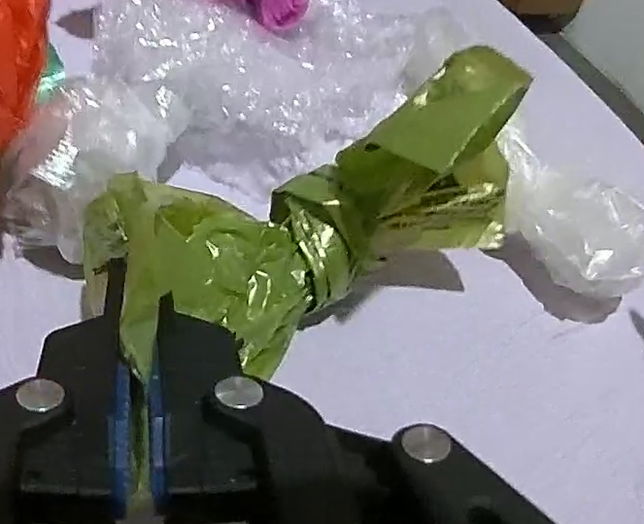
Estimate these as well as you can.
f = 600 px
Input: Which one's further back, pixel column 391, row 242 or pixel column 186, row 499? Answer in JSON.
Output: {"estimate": "pixel column 391, row 242"}
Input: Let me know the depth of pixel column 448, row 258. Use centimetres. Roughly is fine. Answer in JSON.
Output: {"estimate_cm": 22}
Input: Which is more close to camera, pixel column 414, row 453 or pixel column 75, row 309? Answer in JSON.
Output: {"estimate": "pixel column 414, row 453"}
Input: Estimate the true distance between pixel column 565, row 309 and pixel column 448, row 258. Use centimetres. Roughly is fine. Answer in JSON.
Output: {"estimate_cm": 6}
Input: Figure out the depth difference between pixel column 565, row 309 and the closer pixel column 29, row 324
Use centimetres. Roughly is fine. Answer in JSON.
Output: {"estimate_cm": 8}
